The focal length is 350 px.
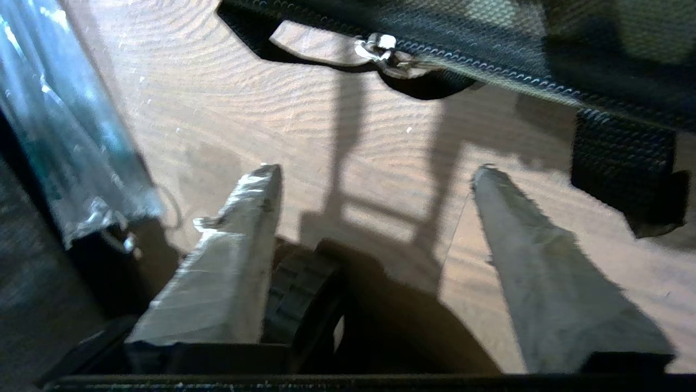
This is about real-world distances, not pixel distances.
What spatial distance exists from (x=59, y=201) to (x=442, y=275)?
536 mm

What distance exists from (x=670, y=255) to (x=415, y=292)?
215 millimetres

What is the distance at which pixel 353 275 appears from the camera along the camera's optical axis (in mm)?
414

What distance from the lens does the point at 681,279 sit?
239mm

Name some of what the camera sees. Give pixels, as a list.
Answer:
- black strap (626,158)

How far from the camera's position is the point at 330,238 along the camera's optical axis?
402mm

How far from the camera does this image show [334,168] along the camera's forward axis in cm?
34.3

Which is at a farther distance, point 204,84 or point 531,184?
point 204,84

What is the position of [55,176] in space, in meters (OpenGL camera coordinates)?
(-0.402, 0.028, -0.477)

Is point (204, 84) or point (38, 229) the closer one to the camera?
point (204, 84)

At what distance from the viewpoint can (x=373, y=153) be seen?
312 mm

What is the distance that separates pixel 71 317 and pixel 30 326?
0.195ft

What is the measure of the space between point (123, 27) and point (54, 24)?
8.6cm

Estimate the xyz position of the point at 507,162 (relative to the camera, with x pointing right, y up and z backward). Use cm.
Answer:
(11.5, 2.5, -25.7)

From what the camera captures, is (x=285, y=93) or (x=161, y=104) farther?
(x=161, y=104)

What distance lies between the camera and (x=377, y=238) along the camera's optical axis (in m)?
0.366

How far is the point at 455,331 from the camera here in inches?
14.99

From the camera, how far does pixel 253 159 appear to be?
1.299 feet
